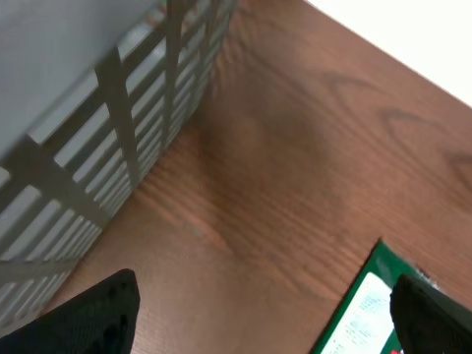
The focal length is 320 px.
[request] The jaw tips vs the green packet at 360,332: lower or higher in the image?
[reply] In the image, the jaw tips appear higher than the green packet at 360,332.
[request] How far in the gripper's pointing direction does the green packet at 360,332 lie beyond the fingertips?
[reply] 146 millimetres more.
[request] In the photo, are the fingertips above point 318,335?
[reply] Yes.
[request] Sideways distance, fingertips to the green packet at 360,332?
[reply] 98 millimetres to the right, approximately.
